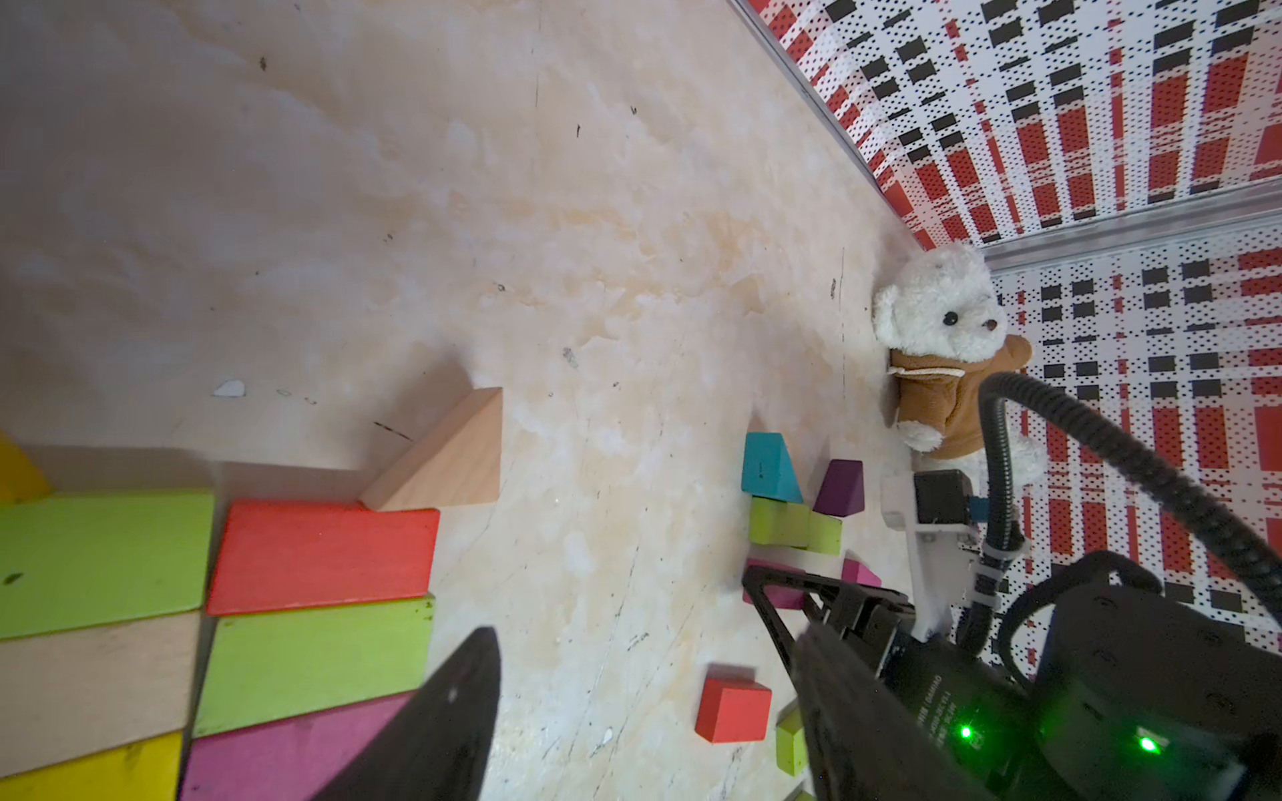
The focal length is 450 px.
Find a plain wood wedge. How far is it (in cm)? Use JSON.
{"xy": [451, 450], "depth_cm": 15.8}
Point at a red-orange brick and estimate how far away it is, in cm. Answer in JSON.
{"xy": [322, 554], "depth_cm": 14.4}
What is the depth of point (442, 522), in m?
0.184
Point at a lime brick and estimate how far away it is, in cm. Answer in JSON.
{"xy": [312, 666], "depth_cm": 14.1}
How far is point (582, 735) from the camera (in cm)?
22.6
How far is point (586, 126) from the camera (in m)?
0.241
